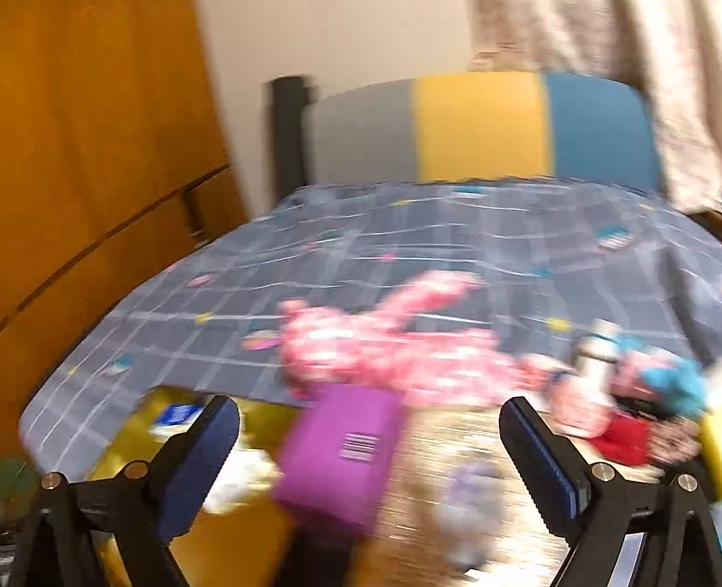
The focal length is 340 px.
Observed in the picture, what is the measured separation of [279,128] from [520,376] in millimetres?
1154

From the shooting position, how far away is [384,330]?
1.049ft

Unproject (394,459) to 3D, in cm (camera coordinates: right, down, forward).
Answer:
(2.1, 10.5, 19.7)

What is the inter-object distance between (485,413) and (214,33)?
165.3 centimetres

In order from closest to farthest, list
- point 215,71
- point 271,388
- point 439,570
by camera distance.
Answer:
point 439,570
point 271,388
point 215,71

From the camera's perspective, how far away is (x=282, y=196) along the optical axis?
123.5cm

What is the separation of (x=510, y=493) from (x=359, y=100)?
1080 millimetres

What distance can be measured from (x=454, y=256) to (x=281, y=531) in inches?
20.95

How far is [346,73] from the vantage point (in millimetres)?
1078

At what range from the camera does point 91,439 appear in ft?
1.22

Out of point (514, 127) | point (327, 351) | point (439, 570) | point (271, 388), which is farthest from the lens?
point (514, 127)

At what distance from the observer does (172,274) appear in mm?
824

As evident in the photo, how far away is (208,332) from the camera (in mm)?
562

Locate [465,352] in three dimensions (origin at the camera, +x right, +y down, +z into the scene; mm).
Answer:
(83, 47, 260)

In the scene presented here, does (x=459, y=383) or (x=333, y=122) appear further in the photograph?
(x=333, y=122)

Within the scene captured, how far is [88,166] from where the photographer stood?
737mm

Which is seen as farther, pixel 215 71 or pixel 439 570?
pixel 215 71

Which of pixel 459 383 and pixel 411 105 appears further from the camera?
pixel 411 105

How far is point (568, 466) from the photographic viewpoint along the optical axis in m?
0.07

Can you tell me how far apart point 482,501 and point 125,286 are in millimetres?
1135

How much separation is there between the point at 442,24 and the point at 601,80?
0.56 meters

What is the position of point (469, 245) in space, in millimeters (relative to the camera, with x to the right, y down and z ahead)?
(210, -93, 639)

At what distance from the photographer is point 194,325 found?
1.944ft
